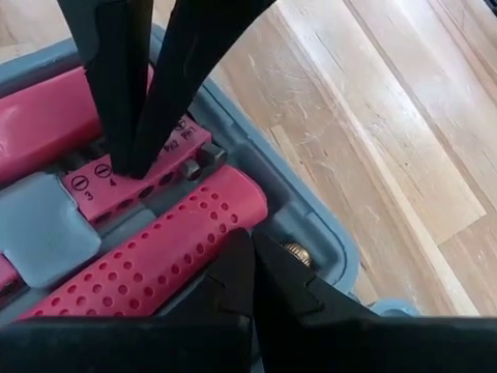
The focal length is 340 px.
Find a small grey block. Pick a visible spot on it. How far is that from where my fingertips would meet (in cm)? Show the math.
Where the fingertips would meet: pixel (254, 248), depth ≈ 11.0 cm
Small grey block: pixel (39, 232), depth ≈ 9.4 cm
Forward = object depth - fingertip depth = 9.4 - 11.0 = -1.6 cm
Right of the fingertips ≈ -6.2 cm
Down from the fingertips ≈ -0.7 cm
Straight-line distance = √(forward² + right² + down²) = √((-1.6)² + (-6.2)² + (-0.7)²) = 6.4 cm
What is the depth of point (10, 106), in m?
0.100
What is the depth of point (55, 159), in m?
0.106
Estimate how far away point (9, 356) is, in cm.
3.5
